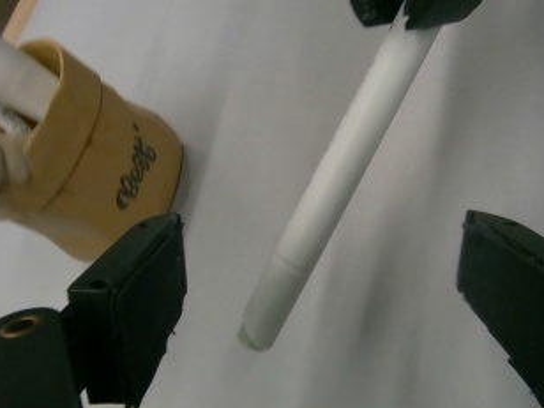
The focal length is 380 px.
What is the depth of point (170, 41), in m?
0.259
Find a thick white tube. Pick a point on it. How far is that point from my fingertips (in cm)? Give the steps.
Where the fingertips would meet: at (315, 237), depth ≈ 11.4 cm
Thick white tube: at (405, 46), depth ≈ 10.1 cm
Ahead = object depth - fingertip depth = 10.1 - 11.4 = -1.3 cm
Right of the fingertips ≈ 2.3 cm
Down from the fingertips ≈ -5.1 cm
Total distance = sqrt(ahead^2 + right^2 + down^2) = sqrt((-1.3)^2 + 2.3^2 + (-5.1)^2) = 5.7 cm
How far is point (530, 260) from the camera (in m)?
0.071
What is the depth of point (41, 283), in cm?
22.9
